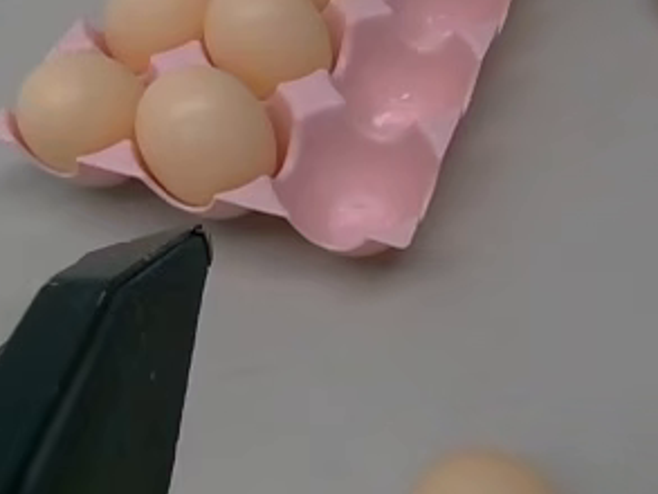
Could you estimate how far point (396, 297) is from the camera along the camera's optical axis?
0.257 meters

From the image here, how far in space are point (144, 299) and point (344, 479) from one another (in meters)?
0.149

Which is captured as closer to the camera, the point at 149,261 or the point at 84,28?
the point at 149,261

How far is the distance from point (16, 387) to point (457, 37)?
244mm

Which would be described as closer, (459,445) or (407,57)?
(459,445)

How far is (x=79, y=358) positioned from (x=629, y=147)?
0.258 meters

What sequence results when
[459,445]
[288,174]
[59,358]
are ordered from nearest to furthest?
[59,358] → [459,445] → [288,174]

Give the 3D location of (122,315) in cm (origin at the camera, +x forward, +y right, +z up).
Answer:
(7.6, -1.7, -0.6)

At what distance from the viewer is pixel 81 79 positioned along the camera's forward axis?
0.267m

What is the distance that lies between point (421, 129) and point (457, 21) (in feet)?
0.241

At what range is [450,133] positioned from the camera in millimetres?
259

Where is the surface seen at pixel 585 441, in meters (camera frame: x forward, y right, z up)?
(0.221, 0.065, -0.050)

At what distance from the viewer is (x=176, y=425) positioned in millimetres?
92

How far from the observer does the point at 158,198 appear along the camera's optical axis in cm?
29.0

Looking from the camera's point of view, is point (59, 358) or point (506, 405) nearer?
point (59, 358)

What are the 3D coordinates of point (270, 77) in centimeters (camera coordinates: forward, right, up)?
(27.7, -1.8, 5.3)

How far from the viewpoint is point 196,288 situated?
0.096 metres

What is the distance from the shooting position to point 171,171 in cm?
25.6

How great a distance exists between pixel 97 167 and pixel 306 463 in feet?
0.345

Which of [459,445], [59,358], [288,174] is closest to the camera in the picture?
[59,358]

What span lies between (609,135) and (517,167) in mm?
37

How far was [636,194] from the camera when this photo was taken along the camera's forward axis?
0.278 metres

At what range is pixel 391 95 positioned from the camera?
29.3cm
